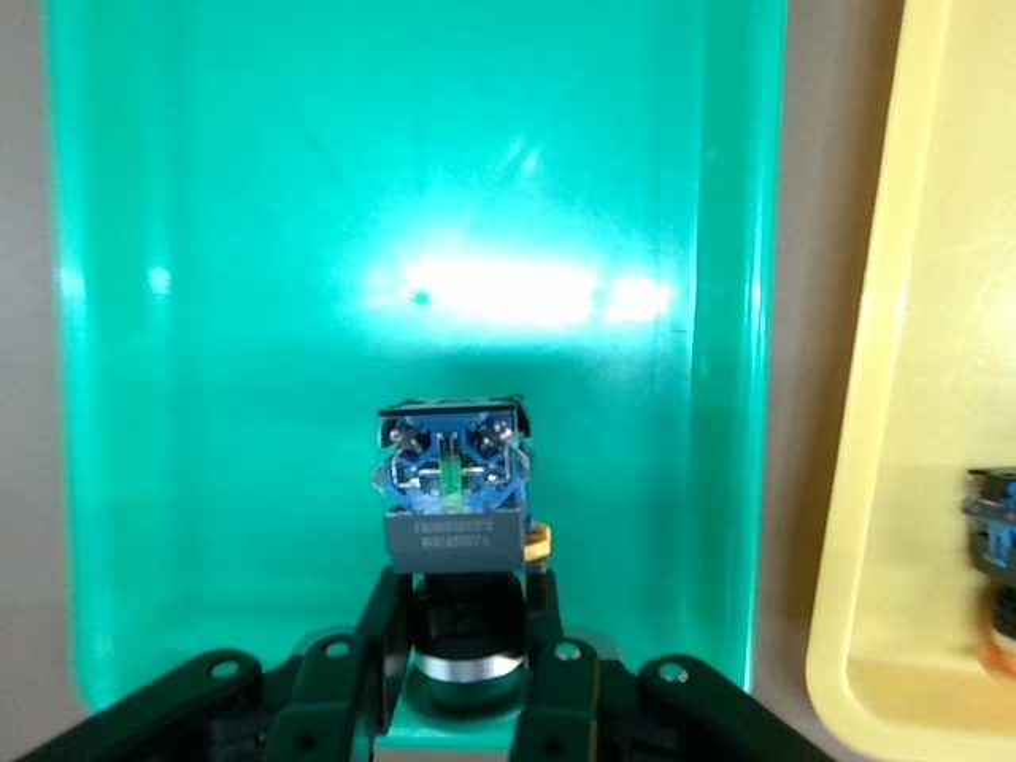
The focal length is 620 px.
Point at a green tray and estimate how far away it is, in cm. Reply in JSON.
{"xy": [337, 210], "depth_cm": 23.6}
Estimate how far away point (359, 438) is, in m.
0.243
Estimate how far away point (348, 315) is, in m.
0.239
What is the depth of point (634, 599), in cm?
24.5
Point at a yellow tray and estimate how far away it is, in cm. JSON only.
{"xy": [900, 686], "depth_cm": 23.5}
